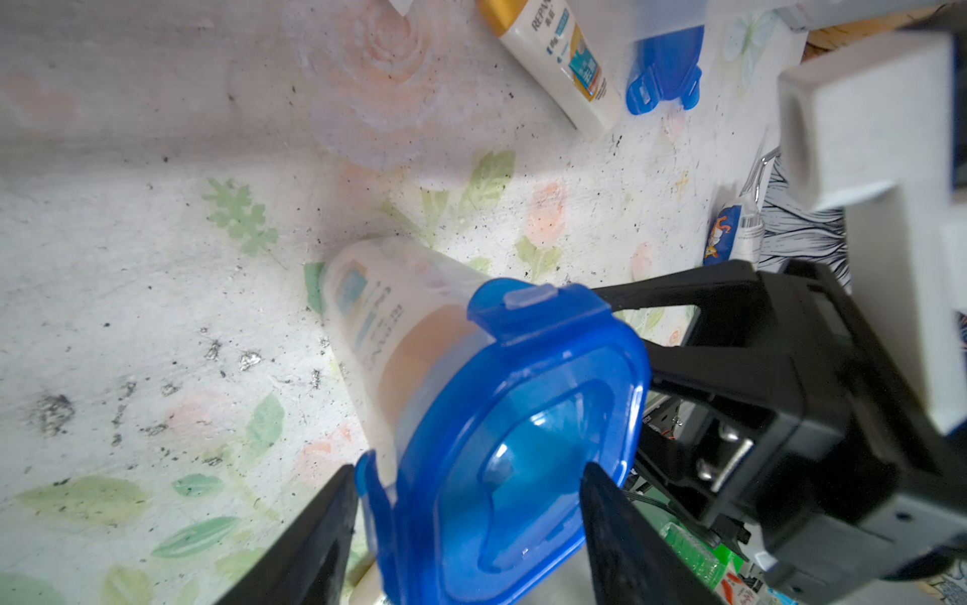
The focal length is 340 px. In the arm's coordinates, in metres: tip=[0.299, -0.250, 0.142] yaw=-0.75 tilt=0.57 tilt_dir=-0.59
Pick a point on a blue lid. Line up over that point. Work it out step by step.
Blue lid: pixel (666, 74)
Going straight down, the gripper lands at: (351, 308)
Offset right in the image ≈ 0.278 m
Offset up in the image ≈ 0.137 m
Image right, in the arm's axes = (cos(yaw), sin(yaw)) = (cos(-0.75), sin(-0.75)) = (0.732, -0.682)
Image up, in the arm's axes = (-sin(yaw), cos(yaw)) = (0.682, 0.732)
Move = offset right * image right + offset up * image up = 0.278 * (0.732, -0.682) + 0.137 * (0.682, 0.732) = (0.297, -0.089) m
Goal = tip + move = (0.299, -0.250) + (0.297, -0.089) = (0.596, -0.339) m
Distance to move = sqrt(0.297^2 + (-0.089)^2) = 0.310 m
Lined up to begin with (within 0.02 m)? 0.310 >= 0.02, so no
